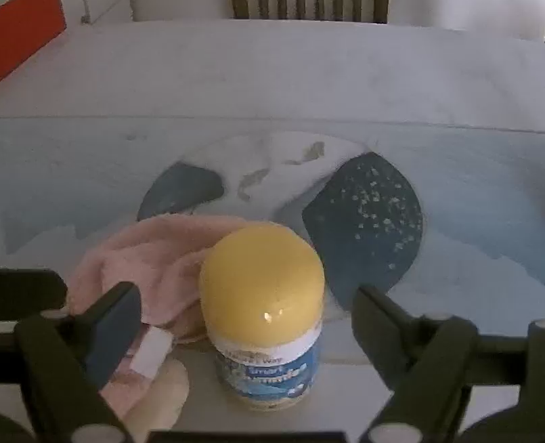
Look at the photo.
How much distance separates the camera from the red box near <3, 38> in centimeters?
Roughly 65.7 centimeters.
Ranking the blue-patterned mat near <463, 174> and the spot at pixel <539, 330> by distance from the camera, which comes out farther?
The blue-patterned mat near <463, 174>.
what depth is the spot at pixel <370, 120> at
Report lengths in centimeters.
Roughly 53.5 centimeters.
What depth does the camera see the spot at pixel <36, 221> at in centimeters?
Roughly 43.4 centimeters.
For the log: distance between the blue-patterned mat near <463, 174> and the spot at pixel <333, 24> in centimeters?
Roughly 40.6 centimeters.
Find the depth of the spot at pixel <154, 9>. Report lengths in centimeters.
Roughly 143.7 centimeters.
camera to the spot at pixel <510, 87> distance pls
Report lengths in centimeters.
Roughly 58.2 centimeters.
